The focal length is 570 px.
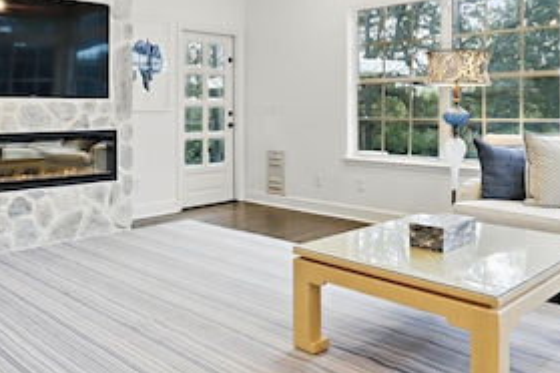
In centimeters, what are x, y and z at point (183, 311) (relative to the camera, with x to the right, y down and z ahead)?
(-54, 66, 313)

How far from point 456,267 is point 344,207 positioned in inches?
131

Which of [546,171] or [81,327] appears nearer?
[81,327]

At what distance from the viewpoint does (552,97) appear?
4806mm

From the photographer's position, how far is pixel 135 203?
5519 mm

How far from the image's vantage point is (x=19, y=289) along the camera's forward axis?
3.33 m

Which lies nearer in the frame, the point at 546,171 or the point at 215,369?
the point at 215,369

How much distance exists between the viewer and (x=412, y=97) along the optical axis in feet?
17.9

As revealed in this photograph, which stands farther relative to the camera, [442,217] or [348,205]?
[348,205]

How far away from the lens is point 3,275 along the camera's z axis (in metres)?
3.57

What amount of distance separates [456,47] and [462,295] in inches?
135

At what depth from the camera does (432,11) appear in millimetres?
5251

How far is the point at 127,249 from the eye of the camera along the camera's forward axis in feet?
14.1

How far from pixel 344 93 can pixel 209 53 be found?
1565 mm

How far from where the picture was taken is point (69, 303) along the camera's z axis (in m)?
3.15

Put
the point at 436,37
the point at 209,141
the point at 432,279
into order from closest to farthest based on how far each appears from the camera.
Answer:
1. the point at 432,279
2. the point at 436,37
3. the point at 209,141

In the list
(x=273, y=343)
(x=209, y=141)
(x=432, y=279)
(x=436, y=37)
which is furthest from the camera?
(x=209, y=141)

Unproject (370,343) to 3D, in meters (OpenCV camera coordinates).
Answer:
(0.38, 0.70, 2.88)

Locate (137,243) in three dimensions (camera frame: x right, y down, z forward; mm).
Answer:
(-1148, 444, 4490)

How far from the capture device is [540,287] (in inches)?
99.0

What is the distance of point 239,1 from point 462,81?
289 cm

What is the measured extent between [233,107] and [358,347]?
13.5 ft

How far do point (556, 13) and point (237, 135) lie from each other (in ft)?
10.8
